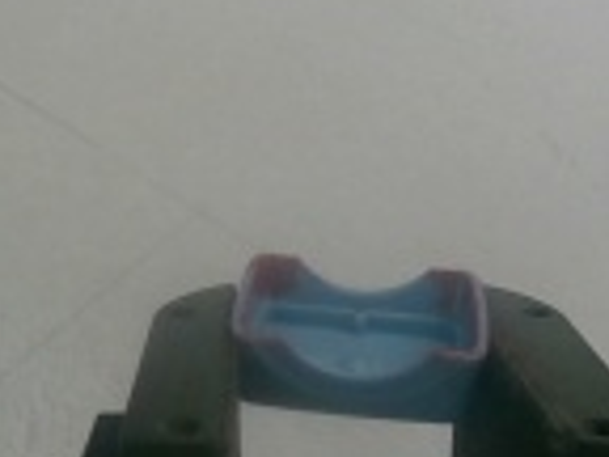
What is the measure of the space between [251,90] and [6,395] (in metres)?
0.102

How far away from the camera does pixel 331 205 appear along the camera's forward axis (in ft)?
0.656

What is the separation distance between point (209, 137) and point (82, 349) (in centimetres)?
6.6

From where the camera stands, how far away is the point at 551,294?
0.196m

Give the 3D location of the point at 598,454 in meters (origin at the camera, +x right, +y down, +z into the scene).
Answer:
(0.022, 0.017, 0.069)

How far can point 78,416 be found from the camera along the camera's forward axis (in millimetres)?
148

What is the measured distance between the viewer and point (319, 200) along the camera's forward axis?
0.200 meters

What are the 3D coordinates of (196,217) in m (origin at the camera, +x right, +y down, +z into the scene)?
(-0.022, -0.002, 0.188)

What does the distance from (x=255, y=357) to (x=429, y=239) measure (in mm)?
123

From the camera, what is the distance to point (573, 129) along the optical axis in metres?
0.242

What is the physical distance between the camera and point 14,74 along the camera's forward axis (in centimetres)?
20.7

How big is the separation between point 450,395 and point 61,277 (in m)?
0.101

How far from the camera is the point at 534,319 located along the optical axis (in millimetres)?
91

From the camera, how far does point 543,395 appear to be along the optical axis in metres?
0.076

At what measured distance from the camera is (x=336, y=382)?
80mm

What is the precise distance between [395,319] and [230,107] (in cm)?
14.0

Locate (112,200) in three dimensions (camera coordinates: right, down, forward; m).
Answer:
(-0.039, -0.005, 0.185)
